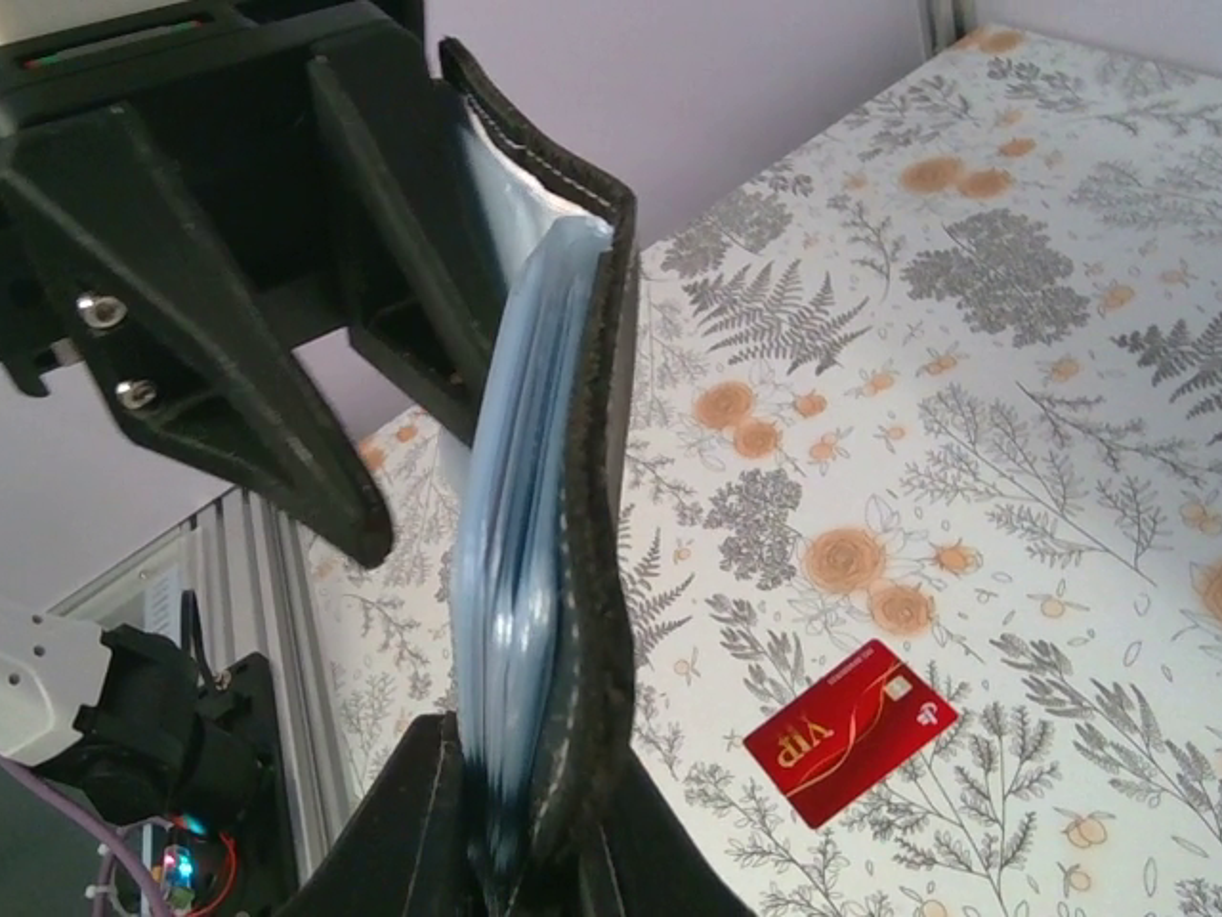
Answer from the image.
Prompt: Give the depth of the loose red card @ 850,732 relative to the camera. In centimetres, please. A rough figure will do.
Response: 39

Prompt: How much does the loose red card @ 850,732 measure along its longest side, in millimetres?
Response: 86

